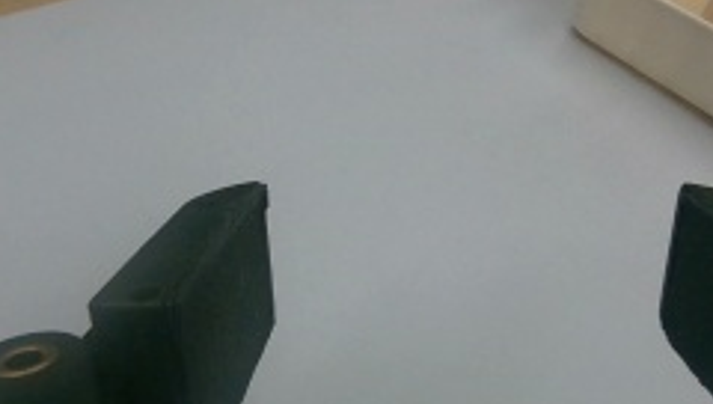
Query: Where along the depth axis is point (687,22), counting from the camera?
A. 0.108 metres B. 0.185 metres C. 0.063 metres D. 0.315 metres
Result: D
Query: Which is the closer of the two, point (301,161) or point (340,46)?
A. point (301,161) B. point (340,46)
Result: A
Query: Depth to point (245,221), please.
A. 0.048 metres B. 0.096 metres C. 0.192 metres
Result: B
